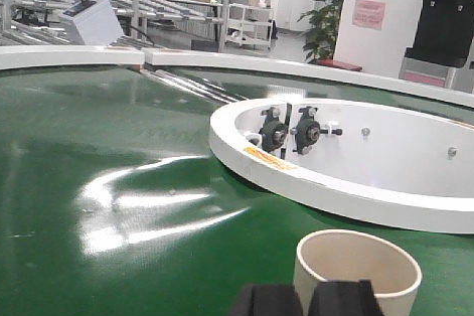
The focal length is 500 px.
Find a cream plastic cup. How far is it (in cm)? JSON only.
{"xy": [333, 255], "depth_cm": 34.0}
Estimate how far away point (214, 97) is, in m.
1.118
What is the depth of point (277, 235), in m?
0.533
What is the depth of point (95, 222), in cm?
49.9
